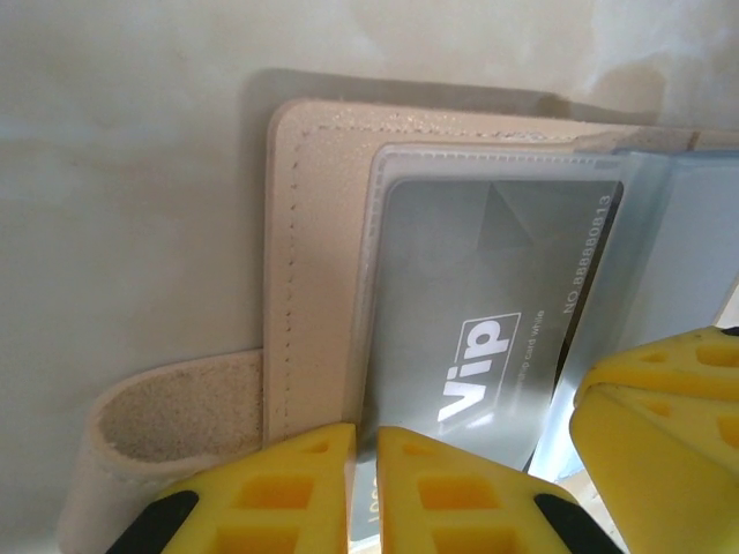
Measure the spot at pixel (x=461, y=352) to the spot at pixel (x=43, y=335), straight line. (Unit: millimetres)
73
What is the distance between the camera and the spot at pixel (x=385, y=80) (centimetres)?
7.0
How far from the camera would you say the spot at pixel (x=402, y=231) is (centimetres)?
7.7
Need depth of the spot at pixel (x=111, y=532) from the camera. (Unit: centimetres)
7.2
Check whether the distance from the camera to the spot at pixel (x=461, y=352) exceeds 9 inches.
No.
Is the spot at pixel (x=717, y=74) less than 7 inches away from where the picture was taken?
Yes.
